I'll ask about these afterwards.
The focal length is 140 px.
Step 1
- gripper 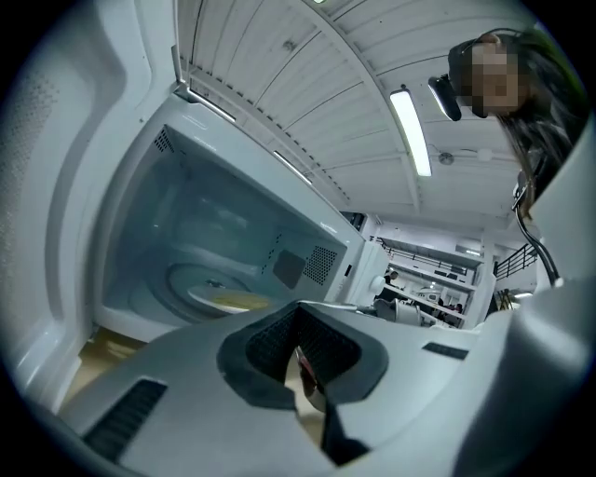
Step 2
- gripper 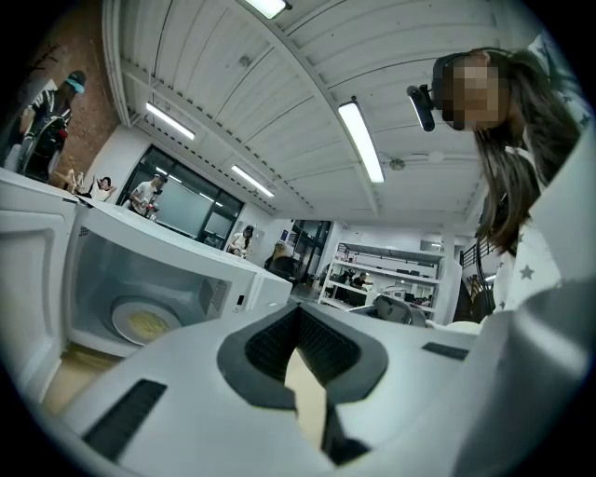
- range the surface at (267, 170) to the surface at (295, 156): 89.7 cm
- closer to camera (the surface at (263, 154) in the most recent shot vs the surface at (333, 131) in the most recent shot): The surface at (333, 131) in the most recent shot
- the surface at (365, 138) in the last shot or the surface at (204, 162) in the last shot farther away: The surface at (204, 162) in the last shot
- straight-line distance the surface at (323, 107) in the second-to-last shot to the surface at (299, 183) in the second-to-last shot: 237.2 cm
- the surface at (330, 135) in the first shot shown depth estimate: 209.8 cm
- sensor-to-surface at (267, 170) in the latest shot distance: 302.9 cm
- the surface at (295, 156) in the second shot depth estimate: 242.0 cm
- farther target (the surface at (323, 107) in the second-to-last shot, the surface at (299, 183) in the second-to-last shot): The surface at (323, 107) in the second-to-last shot
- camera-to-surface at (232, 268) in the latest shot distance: 26.0 cm
